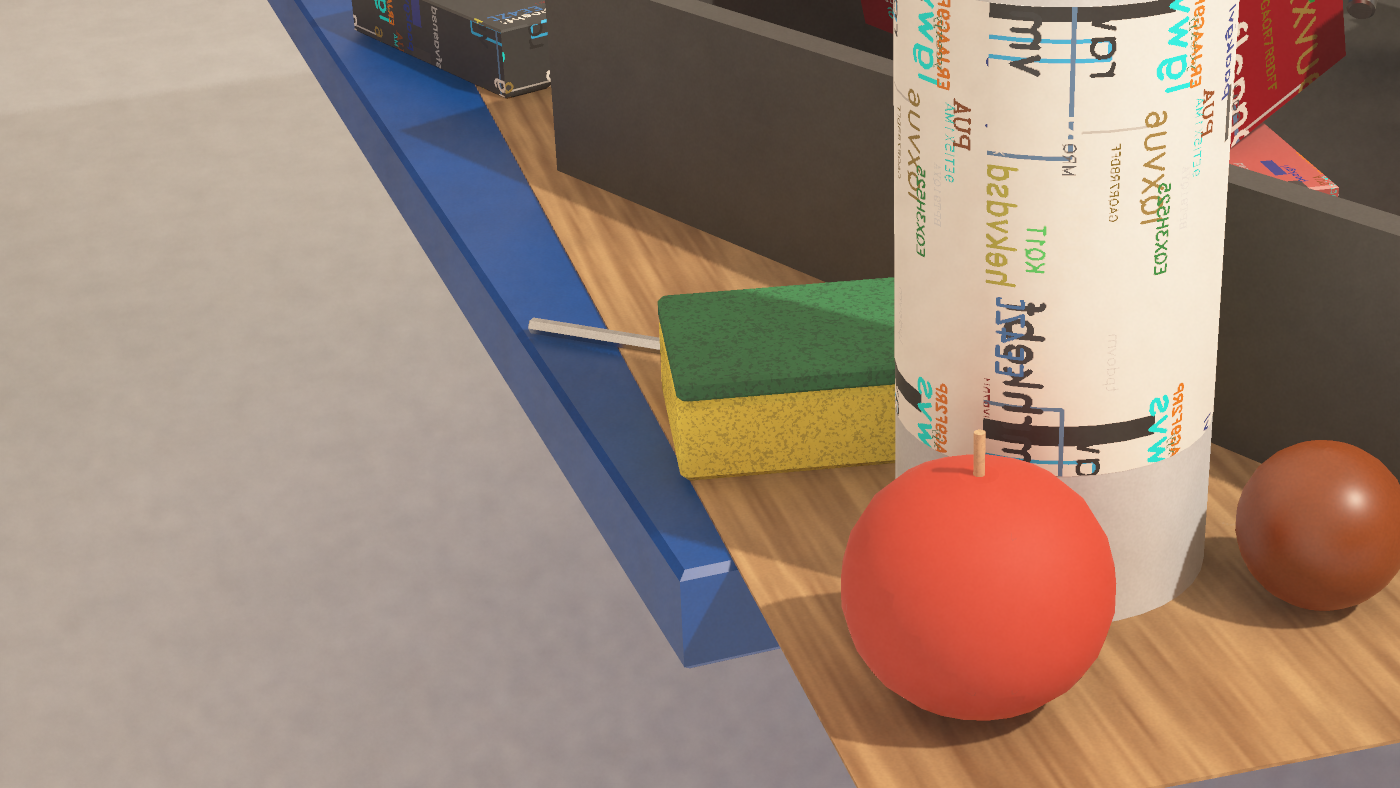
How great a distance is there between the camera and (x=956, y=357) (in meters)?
0.527

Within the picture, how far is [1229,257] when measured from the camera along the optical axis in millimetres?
602

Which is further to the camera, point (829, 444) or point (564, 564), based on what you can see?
point (564, 564)

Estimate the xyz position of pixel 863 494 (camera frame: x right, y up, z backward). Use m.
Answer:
(0.043, -0.026, -0.609)

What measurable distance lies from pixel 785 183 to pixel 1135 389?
0.235m

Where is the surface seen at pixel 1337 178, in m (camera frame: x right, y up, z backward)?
(0.217, 0.073, -0.790)

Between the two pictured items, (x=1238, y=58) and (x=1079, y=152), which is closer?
(x=1079, y=152)

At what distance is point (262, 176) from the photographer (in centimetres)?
265.6

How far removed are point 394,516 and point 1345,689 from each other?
4.768ft

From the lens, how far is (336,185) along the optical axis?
2.620 metres

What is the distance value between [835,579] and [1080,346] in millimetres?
94

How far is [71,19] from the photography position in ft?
10.690

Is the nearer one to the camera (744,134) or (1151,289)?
(1151,289)

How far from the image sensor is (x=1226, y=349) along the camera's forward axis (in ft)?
2.009

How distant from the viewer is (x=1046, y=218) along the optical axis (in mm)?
502

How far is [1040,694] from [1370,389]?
0.143 metres

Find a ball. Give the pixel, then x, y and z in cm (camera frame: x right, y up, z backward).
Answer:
(1321, 525), at (14.1, -3.0, -52.5)

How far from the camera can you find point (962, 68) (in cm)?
49.7
